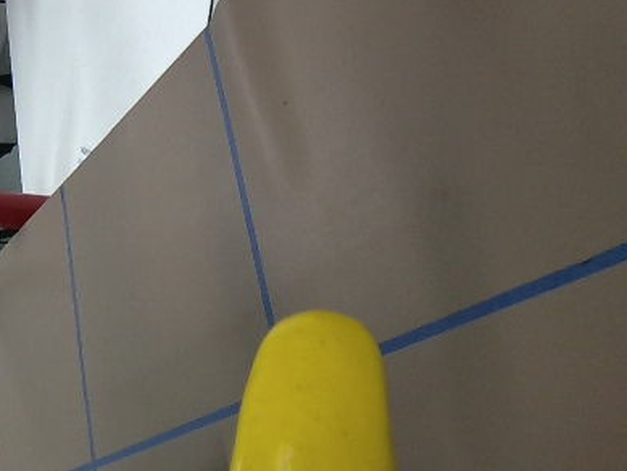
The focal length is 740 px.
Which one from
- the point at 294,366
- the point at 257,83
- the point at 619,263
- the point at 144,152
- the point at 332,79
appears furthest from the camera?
the point at 144,152

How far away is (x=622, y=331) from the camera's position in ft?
1.519

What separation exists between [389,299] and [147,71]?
67.4cm

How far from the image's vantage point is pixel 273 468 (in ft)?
0.522

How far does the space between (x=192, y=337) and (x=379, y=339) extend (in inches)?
10.53

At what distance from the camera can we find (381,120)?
61.1 centimetres

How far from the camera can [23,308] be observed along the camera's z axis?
1155mm

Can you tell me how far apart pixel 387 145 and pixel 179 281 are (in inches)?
12.75

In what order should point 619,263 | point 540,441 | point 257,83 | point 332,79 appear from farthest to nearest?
1. point 257,83
2. point 332,79
3. point 540,441
4. point 619,263

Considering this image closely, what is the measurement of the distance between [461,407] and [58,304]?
69.9 cm

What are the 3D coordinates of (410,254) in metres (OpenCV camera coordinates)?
(0.074, 0.014, 0.584)

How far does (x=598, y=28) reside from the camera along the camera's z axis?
0.481 metres

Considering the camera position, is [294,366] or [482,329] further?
[482,329]

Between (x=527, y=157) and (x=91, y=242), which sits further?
(x=91, y=242)

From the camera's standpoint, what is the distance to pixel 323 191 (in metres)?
0.658

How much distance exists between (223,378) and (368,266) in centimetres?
22.8

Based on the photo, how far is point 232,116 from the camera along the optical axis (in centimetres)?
76.4

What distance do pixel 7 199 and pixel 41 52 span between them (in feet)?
1.205

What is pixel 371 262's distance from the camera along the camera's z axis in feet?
2.012

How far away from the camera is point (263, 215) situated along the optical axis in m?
0.718

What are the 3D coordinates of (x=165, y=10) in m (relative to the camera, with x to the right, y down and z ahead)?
(-0.220, -0.335, 1.082)

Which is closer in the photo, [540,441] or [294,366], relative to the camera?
[294,366]

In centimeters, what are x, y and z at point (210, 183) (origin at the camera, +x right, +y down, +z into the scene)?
(-11.0, -5.6, 78.8)
